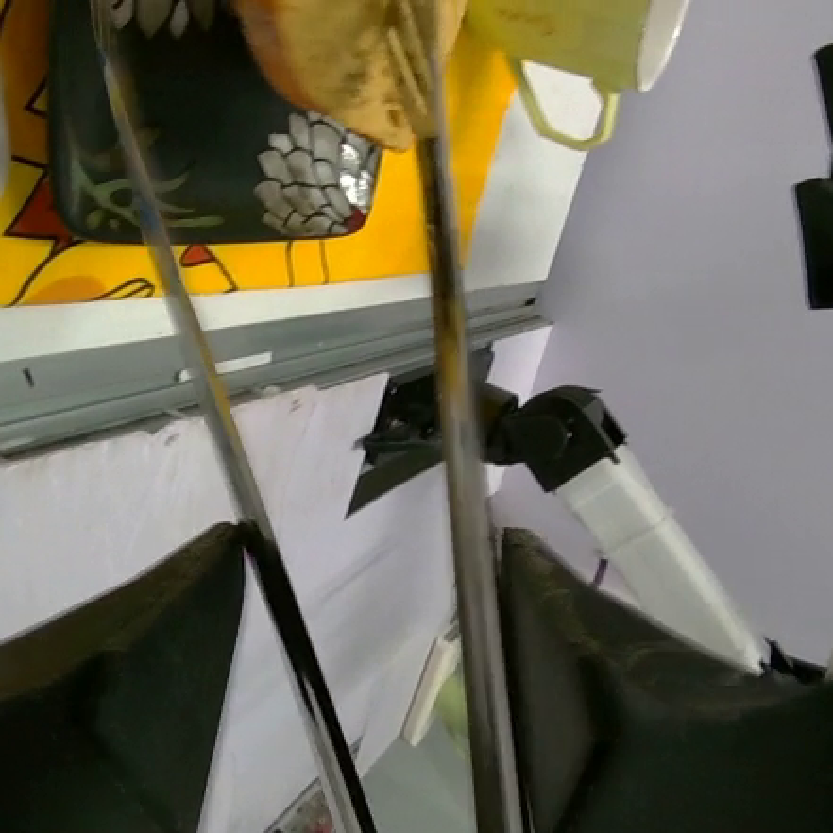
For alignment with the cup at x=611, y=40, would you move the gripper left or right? right
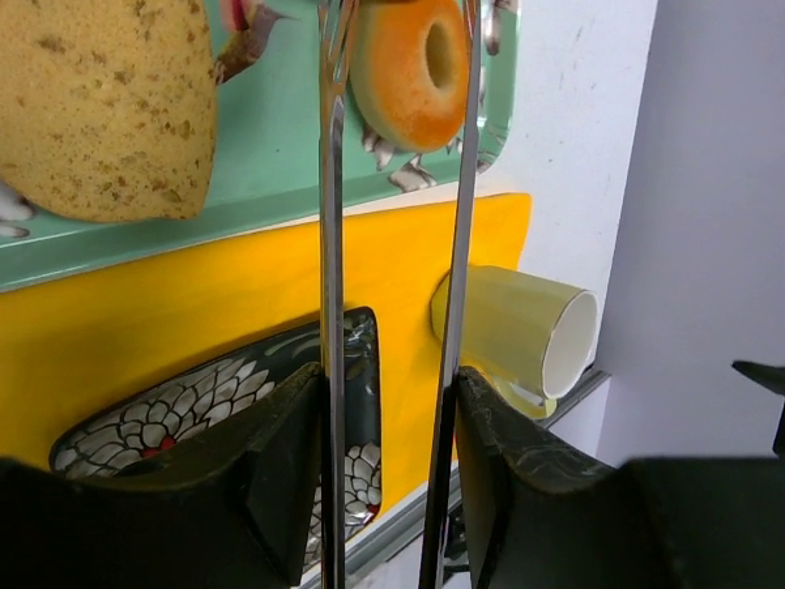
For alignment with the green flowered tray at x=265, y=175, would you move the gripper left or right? left
